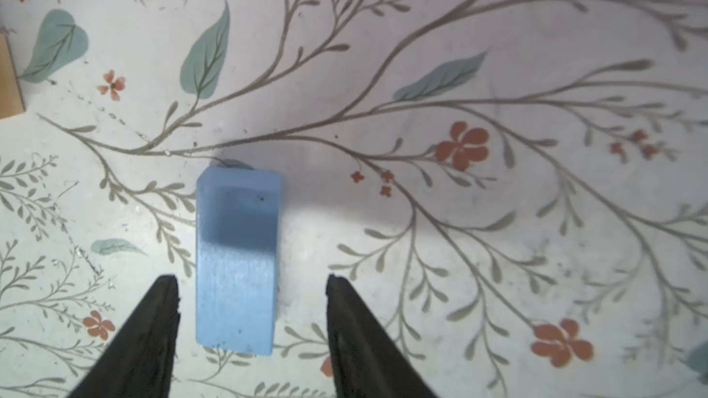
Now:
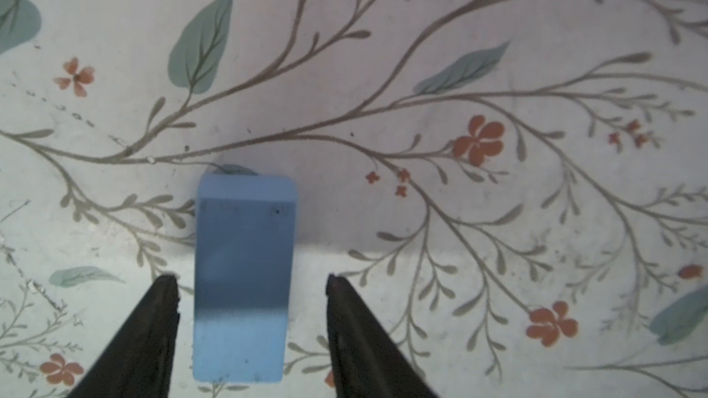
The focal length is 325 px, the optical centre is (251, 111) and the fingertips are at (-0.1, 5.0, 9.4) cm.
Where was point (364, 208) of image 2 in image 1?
[350, 205]
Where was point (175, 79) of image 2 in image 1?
[185, 86]
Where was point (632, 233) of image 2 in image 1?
[652, 252]
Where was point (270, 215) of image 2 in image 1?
[256, 202]
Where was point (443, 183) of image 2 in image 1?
[427, 185]
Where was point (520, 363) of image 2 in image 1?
[527, 382]
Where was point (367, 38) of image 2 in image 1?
[346, 51]
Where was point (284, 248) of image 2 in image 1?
[269, 232]
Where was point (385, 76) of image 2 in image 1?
[365, 84]
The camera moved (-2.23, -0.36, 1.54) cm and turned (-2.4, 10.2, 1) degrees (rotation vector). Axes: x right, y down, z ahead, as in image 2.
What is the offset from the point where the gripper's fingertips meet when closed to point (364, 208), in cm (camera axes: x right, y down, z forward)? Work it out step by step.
Match in image 1: (350, 205)
Lens distortion: small
Without the rotation = (350, 205) rotated by (2.4, -10.2, -1) degrees = (290, 186)
Shift in x = 290 - 364 = -74 px
Pixels from centre = 290 - 251 = 39 px
Depth = (focal length * move right - pixels from centre * move ahead) / shift = (325 * (-2.23) - 39 * 1.54) / (-74) = (-724.75 - 60.06) / (-74) = -784.81 / (-74) = 10.6 cm
Right of the camera ≈ 3.7 cm
Down from the camera ≈ 3.0 cm
From the fingertips = (right, down, depth) - fingertips = (3.7, 3.0, 10.6) - (-0.1, 5.0, 9.4) = (3.8, -2.0, 1.2) cm
Between the fingers? no
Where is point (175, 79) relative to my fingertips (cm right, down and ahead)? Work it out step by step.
Match in image 1: (185, 86)
Lens distortion: small
Without the rotation = (185, 86) rotated by (2.4, -10.2, -1) degrees = (121, 72)
Shift in x = 121 - 175 = -54 px
Pixels from centre = 121 - 251 = -130 px
Depth = (focal length * move right - pixels from centre * move ahead) / shift = (325 * (-2.23) - (-130) * 1.54) / (-54) = (-724.75 - (-200.2)) / (-54) = -524.55 / (-54) = 9.7 cm
Right of the camera = (x - centre x) * depth / focal length = (175 - 251) * 9.7 / 325 = -2.3 cm
Down from the camera = (y - centre y) * depth / focal length = (79 - 111) * 9.7 / 325 = -1.0 cm
From the fingertips = (right, down, depth) - fingertips = (-2.3, -1.0, 9.7) - (-0.1, 5.0, 9.4) = (-2.2, -6.0, 0.3) cm
Between the fingers? no
